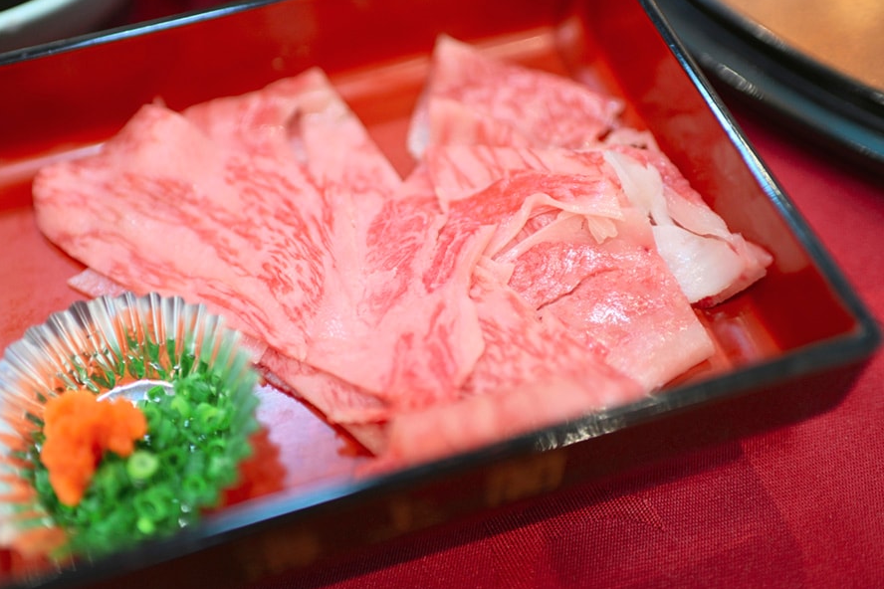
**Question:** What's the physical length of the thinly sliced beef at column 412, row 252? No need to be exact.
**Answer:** approx. 18 cm

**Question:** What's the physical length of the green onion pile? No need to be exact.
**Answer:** approx. 5 cm

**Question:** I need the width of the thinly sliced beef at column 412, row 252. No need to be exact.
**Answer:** approx. 10 cm

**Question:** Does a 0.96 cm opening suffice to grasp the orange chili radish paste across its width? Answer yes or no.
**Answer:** no

